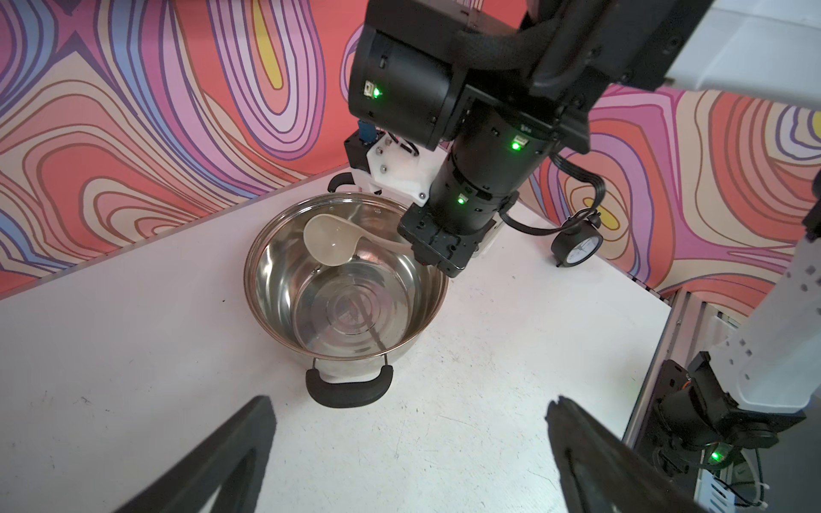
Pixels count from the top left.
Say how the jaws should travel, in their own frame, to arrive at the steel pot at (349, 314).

Left: 0.100 meters, then down: 0.202 meters, then forward: 0.303 meters.

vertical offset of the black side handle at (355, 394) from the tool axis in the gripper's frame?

Down: 0.150 meters.

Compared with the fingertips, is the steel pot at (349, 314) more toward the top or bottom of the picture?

Top.

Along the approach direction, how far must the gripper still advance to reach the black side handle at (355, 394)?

0.125 meters.

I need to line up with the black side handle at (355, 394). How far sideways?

Left: 0.055 meters.

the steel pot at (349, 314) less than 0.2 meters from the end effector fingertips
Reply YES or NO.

NO.

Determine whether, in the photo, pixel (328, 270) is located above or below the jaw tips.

Above.

